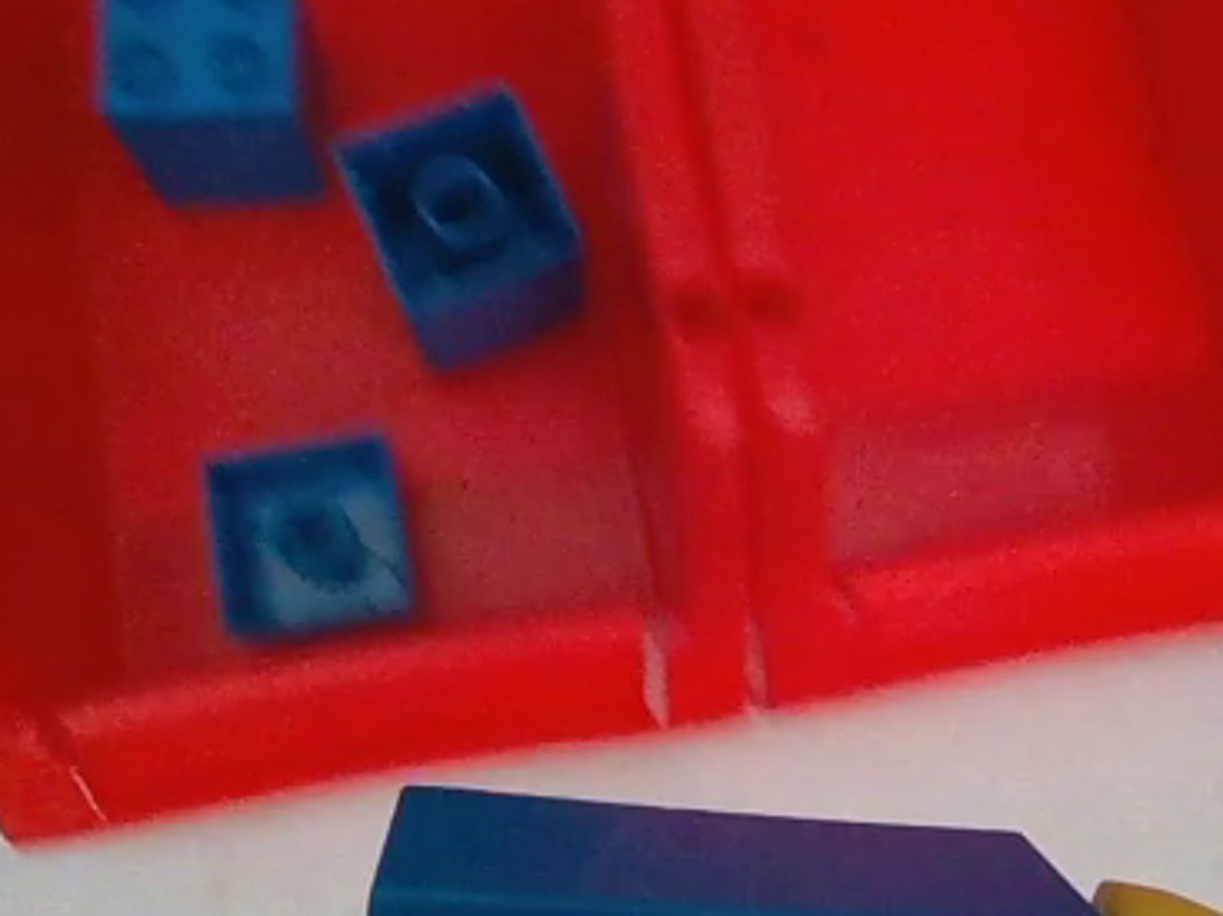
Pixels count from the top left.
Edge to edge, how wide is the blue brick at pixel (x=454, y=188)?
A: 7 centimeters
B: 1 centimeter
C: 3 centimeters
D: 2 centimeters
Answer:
C
